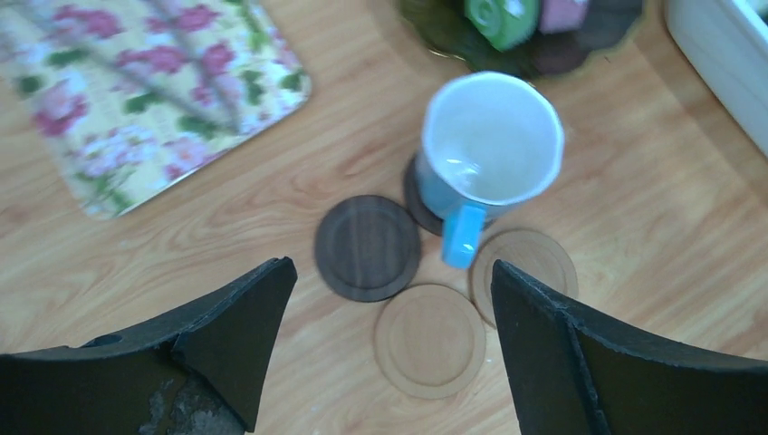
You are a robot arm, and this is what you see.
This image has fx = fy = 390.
(1) Quick check: the pale wooden coaster at (430, 331) wider than 20cm?
Solution: No.
(2) Width across the dark coaster at (366, 237), please.
Solution: 8.8cm.
(3) Report the point-to-point distance between the pale wooden coaster at (430, 331) and the light blue mug at (489, 158).
Solution: 14.6cm.
(4) What depth does the camera see the pale wooden coaster at (430, 331) at?
Solution: 31.7cm.
